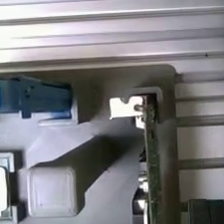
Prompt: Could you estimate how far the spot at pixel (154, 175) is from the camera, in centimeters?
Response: 30.2 centimeters

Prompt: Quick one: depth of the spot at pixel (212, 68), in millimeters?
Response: 348 millimeters

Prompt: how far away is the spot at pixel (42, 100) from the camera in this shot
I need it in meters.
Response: 0.265 meters

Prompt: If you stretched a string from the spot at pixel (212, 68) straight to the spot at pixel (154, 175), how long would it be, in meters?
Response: 0.116 meters

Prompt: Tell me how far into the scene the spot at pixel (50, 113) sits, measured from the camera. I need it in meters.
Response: 0.356 meters

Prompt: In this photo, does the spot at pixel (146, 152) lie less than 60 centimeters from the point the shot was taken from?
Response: yes

